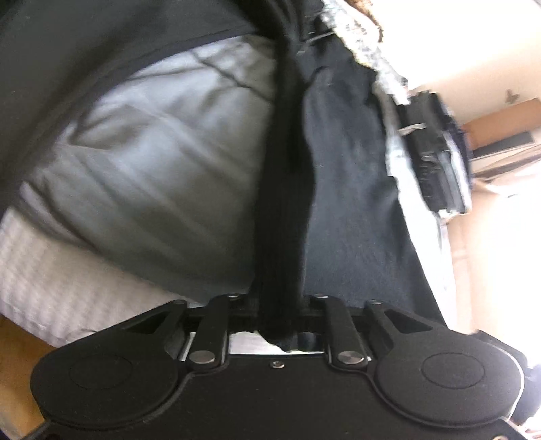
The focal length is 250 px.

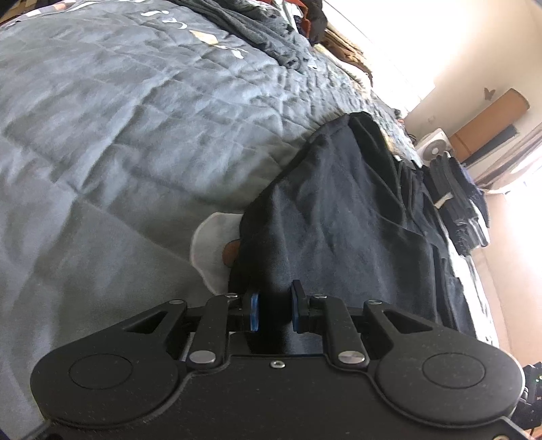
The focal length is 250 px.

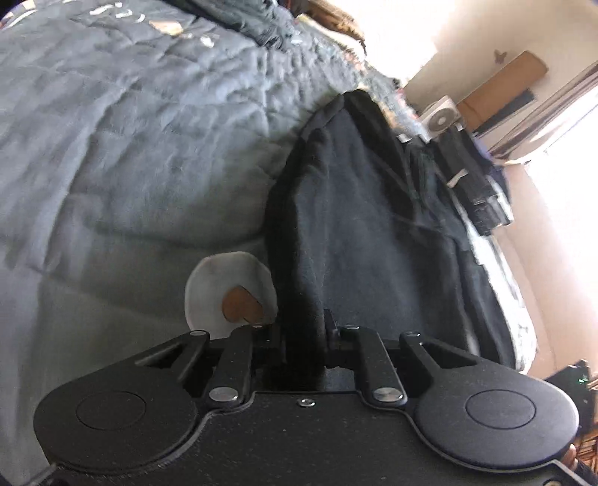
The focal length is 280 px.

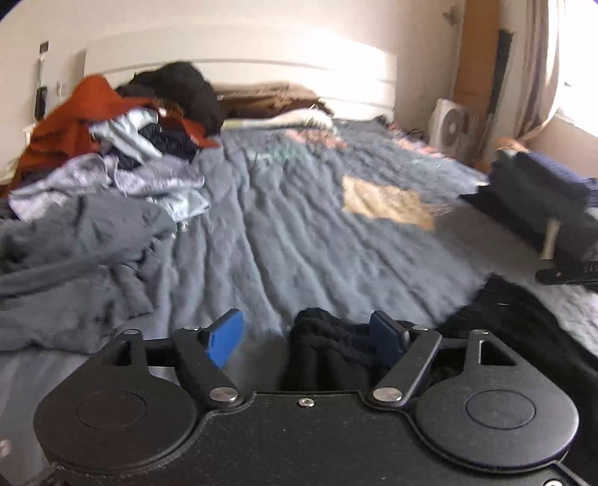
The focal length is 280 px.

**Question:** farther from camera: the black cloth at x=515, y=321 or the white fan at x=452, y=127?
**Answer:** The white fan

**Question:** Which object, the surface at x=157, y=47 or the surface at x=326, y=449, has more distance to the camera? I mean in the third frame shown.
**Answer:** The surface at x=157, y=47

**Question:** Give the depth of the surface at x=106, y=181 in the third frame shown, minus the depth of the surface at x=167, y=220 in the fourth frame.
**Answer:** -20.1 cm

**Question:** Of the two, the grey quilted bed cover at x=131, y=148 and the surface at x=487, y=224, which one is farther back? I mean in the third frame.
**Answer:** The surface at x=487, y=224

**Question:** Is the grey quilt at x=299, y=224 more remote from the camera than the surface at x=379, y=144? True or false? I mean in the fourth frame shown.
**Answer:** False

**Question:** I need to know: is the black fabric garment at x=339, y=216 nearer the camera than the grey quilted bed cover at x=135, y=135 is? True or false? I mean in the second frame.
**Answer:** False

